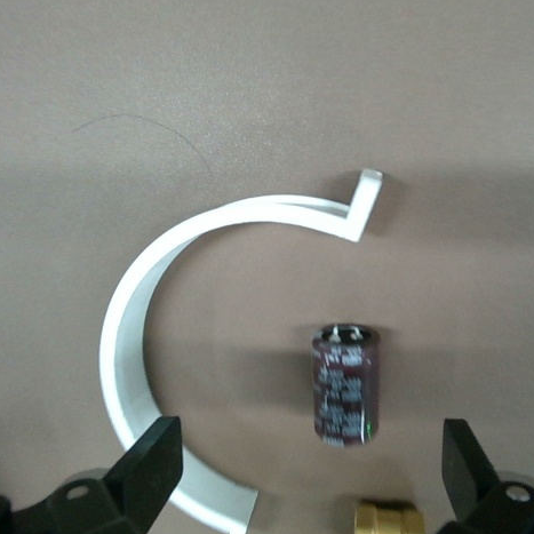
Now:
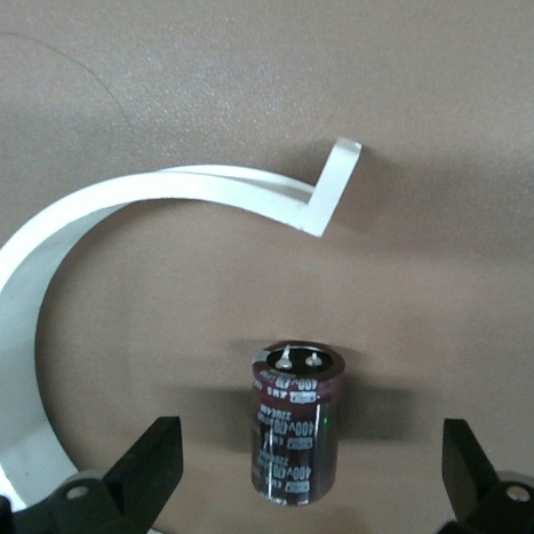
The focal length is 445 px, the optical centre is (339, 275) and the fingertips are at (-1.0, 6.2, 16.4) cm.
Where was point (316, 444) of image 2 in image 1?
[364, 398]
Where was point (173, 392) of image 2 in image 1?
[249, 370]
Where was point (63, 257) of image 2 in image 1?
[163, 273]
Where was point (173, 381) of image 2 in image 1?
[248, 361]
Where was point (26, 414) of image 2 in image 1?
[140, 393]
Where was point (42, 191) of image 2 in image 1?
[147, 224]
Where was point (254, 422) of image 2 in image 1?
[315, 383]
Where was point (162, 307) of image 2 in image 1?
[238, 304]
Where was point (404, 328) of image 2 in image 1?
[424, 307]
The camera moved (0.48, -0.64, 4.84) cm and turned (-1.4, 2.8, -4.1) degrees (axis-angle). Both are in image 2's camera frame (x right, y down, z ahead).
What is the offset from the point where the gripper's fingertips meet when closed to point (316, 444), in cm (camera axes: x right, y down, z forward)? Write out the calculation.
Match in image 1: (364, 398)
Lens distortion: small
Corrected for the turn = (364, 398) rotated by (1.4, -2.8, 4.1) degrees = (334, 387)
Shift in y = 387 − 444 = -57 px
Pixels from centre = 387 − 275 = 112 px
Depth = (focal length × move down − pixels from centre × move ahead) / shift = (445 × (-0.64) − 112 × 4.84) / (-57) = (-284.8 − 542.08) / (-57) = -826.88 / (-57) = 14.5 cm
Right of the camera = (x − centre x) × depth / focal length = (316 − 339) × 14.5 / 445 = -0.7 cm
Down from the camera = (y − centre y) × depth / focal length = (444 − 275) × 14.5 / 445 = 5.5 cm
Offset = (right, down, depth) − fingertips = (-0.7, 5.5, 14.5) − (-1.0, 6.2, 16.4) = (0.3, -0.7, -1.9) cm
Between the fingers? yes
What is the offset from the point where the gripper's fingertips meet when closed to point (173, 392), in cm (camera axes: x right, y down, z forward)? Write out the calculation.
Match in image 1: (249, 370)
Lens distortion: small
Corrected for the turn = (249, 370) rotated by (1.4, -2.8, 4.1) degrees = (220, 352)
Shift in x = 220 − 173 = 47 px
Pixels from centre = 220 − 339 = -119 px
Depth = (focal length × move right − pixels from centre × move ahead) / shift = (445 × 0.48 − (-119) × 4.84) / 47 = (213.6 − (-575.96)) / 47 = 789.56 / 47 = 16.8 cm
Right of the camera = (x − centre x) × depth / focal length = (173 − 339) × 16.8 / 445 = -6.3 cm
Down from the camera = (y − centre y) × depth / focal length = (392 − 275) × 16.8 / 445 = 4.4 cm
Offset = (right, down, depth) − fingertips = (-6.3, 4.4, 16.8) − (-1.0, 6.2, 16.4) = (-5.3, -1.8, 0.4) cm
Between the fingers? no
